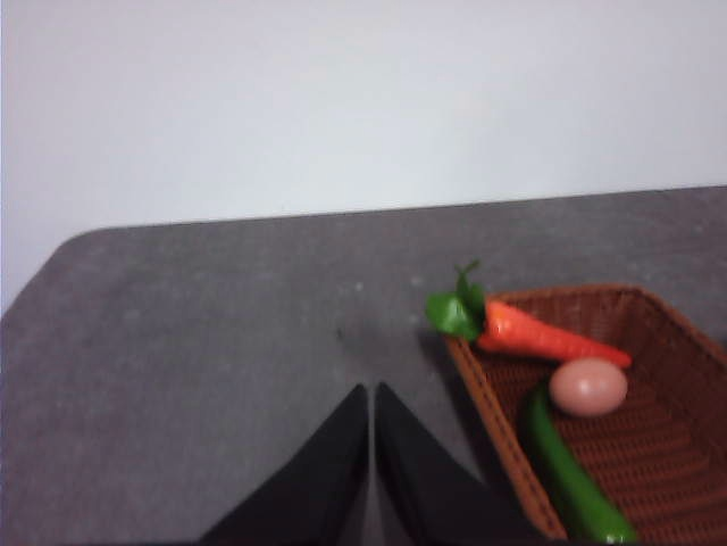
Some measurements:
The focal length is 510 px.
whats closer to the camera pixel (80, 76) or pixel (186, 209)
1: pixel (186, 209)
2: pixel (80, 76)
2
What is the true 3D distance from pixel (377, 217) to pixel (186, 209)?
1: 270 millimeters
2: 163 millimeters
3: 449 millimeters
1
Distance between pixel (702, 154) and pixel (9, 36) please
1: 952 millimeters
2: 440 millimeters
1
